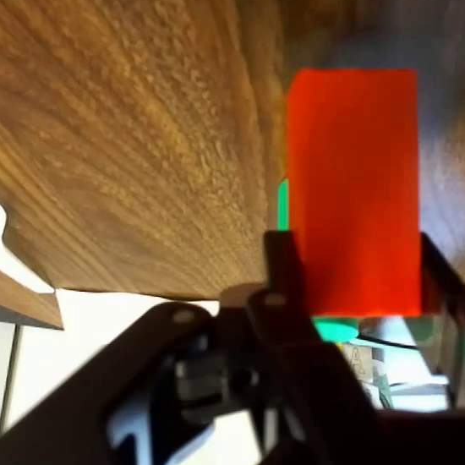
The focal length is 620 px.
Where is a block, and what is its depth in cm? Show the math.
Position in the image: (355, 178)
Edge pixels: (345, 69), (362, 318)
Span in pixels = sqrt((362 - 345)^2 + (318 - 69)^2) = 250 px
Real span ≈ 6.1 cm
Depth = focal length * real span / span in pixels = 620 * 6.1 / 250 = 15.1 cm
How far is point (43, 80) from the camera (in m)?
0.19
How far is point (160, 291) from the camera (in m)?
0.37
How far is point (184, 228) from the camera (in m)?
0.29
